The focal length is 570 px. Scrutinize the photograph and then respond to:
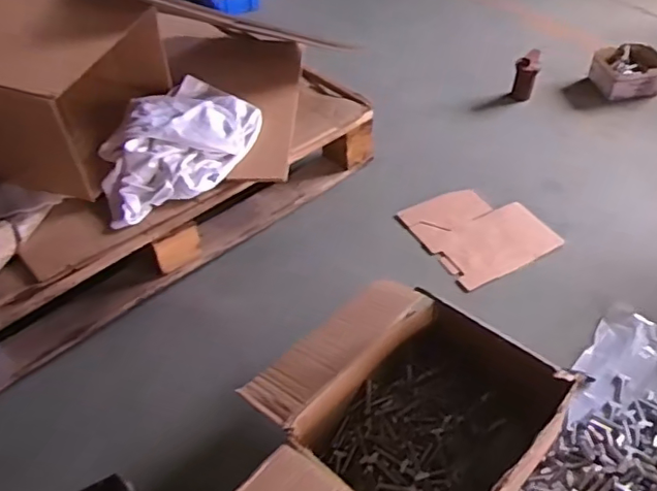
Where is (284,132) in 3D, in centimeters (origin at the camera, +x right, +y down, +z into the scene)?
(-9.3, -23.9, 121.2)

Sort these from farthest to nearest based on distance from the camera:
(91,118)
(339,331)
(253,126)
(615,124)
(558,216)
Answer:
(615,124) → (558,216) → (253,126) → (91,118) → (339,331)

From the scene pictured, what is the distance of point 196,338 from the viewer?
3.572 ft

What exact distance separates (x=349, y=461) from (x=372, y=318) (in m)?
0.215

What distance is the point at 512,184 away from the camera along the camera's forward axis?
4.632 feet

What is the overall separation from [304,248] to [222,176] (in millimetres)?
254

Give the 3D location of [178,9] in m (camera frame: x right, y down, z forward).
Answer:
(-0.286, -0.449, 1.091)

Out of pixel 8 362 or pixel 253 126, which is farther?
pixel 253 126

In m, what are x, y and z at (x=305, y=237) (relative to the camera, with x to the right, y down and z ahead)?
(-0.051, -0.017, 1.256)

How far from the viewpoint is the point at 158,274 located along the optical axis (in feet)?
3.731

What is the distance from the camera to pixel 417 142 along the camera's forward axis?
4.882 feet

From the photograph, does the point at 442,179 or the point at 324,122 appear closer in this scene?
the point at 324,122

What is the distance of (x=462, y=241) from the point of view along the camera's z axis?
4.120ft

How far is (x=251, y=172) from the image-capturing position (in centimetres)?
112.8

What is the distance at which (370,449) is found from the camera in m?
0.830

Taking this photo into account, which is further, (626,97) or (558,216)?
(626,97)

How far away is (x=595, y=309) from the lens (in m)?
1.118

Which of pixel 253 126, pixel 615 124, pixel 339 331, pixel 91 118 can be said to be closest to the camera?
pixel 339 331

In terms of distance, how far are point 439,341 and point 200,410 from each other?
1.463 feet

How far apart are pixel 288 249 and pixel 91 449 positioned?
531 mm

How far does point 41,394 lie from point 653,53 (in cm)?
179.3

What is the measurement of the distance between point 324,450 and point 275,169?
0.548 metres

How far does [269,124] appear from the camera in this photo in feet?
4.002
